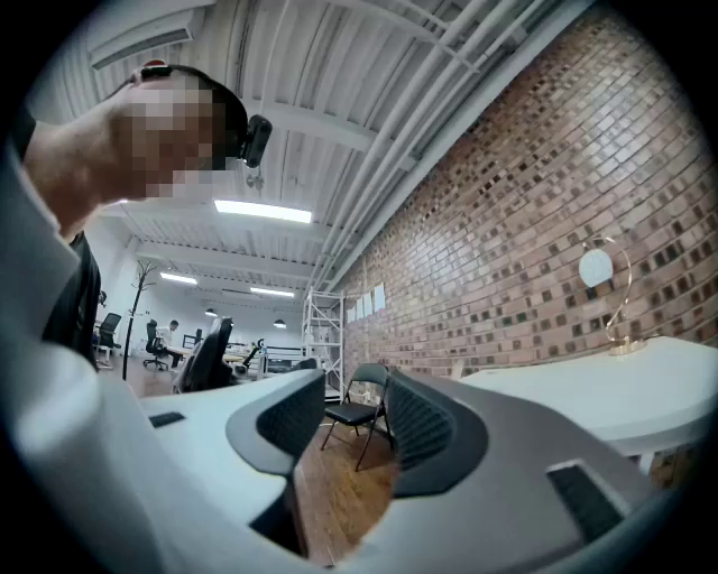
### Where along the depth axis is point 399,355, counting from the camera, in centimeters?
141.0 centimeters

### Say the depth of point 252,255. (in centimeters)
349.3 centimeters

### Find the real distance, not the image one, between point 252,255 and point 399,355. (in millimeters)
3710 millimeters

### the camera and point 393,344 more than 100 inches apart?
no

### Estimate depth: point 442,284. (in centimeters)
111.3 centimeters

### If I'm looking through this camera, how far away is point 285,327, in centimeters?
488.6 centimeters

